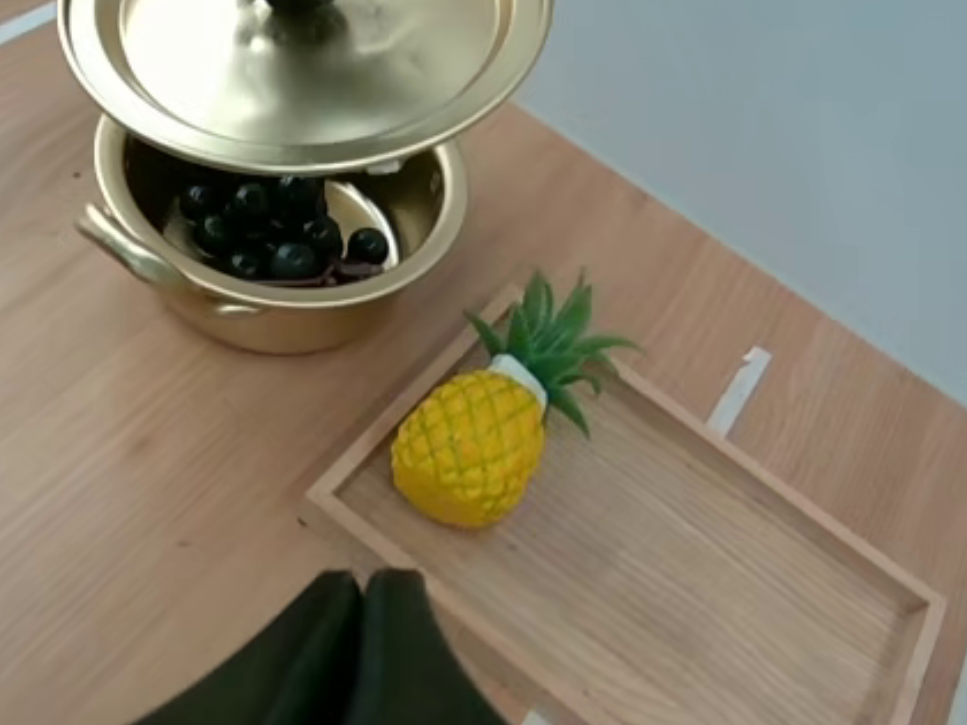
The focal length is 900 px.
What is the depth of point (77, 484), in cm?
37.3
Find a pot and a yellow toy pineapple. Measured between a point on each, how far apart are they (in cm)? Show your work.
Pot: at (420, 201), depth ≈ 44.8 cm
Yellow toy pineapple: at (470, 447), depth ≈ 35.3 cm
Gap across the image ≈ 11.7 cm
Depth gap = 44.8 − 35.3 = 9.5 cm
Total distance = √(gap across the image² + depth gap²) = √(11.7² + 9.5²) = 15.1 cm
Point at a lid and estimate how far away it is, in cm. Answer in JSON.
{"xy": [374, 79], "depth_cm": 30.3}
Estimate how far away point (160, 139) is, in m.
0.286
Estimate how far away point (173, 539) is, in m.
0.370
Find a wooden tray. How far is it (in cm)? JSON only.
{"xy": [721, 645], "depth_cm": 39.6}
